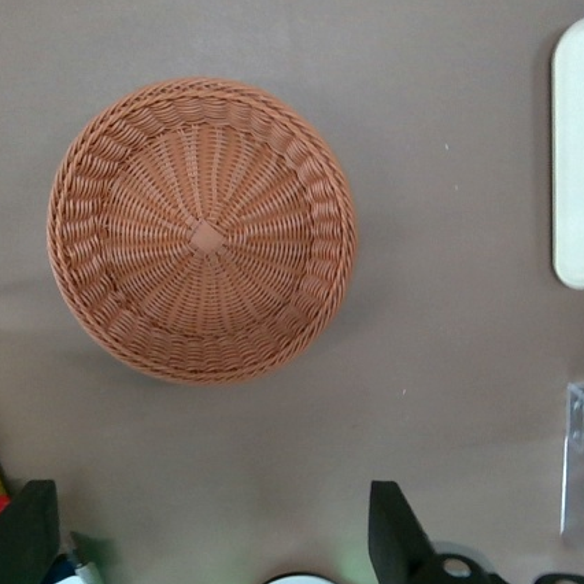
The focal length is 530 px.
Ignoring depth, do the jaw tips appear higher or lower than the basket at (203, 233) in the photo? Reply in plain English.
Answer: The jaw tips are lower in the photo.
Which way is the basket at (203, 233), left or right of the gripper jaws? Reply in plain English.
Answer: The basket is positioned to the gripper's left.
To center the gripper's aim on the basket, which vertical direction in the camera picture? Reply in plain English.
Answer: Going by the hand-eye camera, the hand must shift toward the basket up.
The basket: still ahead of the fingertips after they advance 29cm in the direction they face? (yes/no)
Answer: yes
